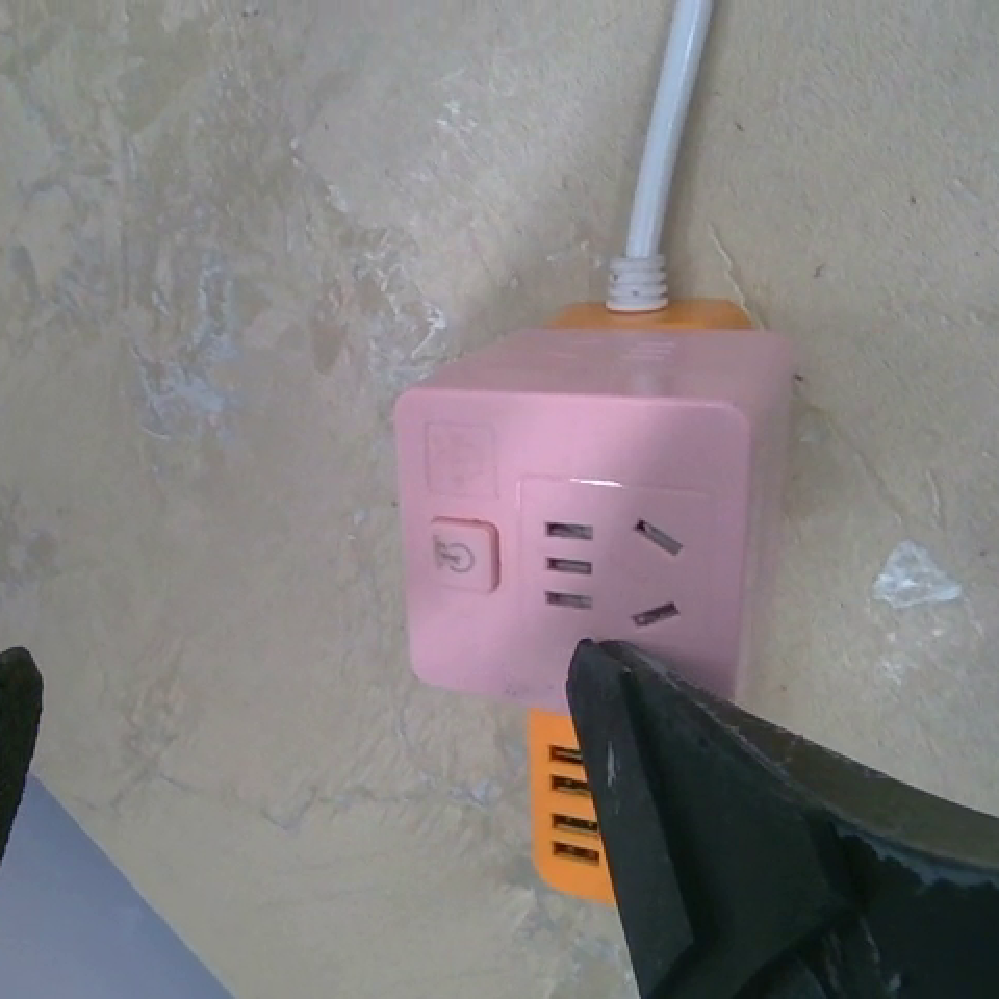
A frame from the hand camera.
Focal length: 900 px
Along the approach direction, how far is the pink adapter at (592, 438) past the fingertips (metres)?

0.02

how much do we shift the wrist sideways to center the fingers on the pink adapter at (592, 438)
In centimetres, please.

4 to the right

